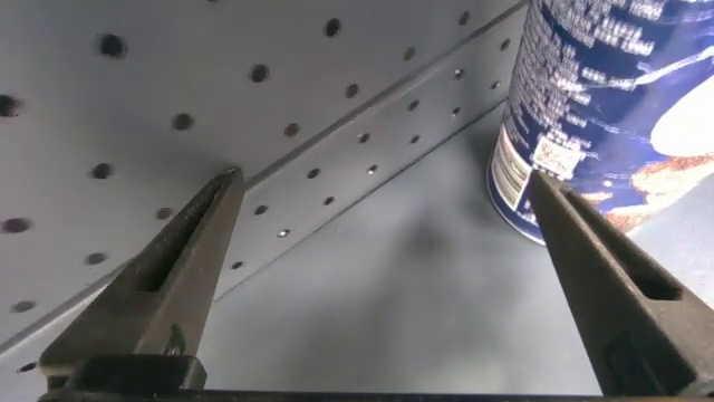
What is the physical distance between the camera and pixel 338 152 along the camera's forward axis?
0.143 m

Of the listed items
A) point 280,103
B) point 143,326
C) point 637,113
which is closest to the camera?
point 143,326

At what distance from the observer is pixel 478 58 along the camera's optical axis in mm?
150

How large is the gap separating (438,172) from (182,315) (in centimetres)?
13.0

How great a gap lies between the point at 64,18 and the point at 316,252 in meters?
0.123

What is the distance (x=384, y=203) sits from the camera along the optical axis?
0.574 ft

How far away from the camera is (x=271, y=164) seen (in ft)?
0.419

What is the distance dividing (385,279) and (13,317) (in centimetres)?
12.9

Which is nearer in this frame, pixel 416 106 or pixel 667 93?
pixel 667 93

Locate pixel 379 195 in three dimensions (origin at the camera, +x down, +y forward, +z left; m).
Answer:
(-0.005, 0.177, -0.011)

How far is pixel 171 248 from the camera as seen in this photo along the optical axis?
0.091 m

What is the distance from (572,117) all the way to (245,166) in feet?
0.330

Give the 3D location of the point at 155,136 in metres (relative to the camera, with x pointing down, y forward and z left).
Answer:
(-0.018, 0.096, 0.054)

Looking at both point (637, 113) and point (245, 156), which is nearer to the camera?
point (637, 113)

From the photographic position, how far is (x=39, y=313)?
0.116m

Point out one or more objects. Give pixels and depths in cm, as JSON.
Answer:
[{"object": "can", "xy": [601, 112], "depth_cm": 9.5}]

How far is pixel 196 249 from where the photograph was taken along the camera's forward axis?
0.091m

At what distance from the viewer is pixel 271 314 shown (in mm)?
162
